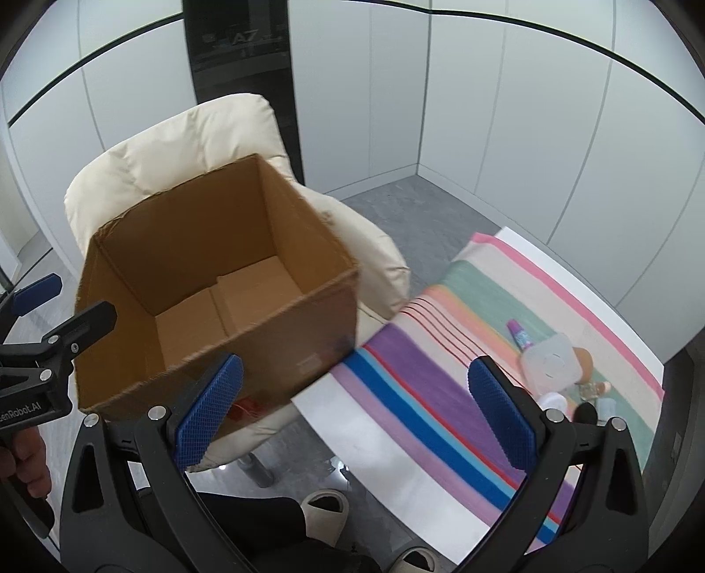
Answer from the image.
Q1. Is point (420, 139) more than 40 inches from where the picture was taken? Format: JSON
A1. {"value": true}

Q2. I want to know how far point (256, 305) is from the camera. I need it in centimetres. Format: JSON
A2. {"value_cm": 43.9}

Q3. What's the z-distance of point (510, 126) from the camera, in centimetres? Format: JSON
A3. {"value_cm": 91.5}

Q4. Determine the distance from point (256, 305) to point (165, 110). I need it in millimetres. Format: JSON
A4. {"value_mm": 786}

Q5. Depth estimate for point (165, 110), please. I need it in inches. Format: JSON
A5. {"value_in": 24.3}

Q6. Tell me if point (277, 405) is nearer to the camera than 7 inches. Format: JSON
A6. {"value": false}

